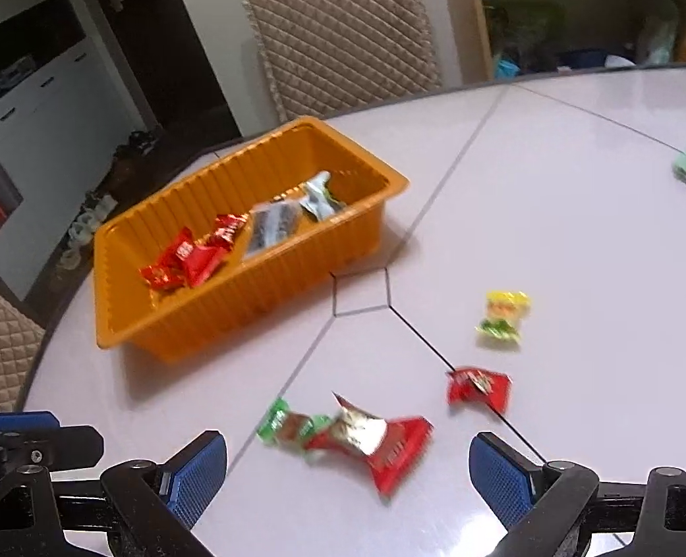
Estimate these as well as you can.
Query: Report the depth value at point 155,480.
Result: 3.4 inches
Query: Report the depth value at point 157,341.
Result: 14.7 inches
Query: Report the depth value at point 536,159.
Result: 18.6 inches
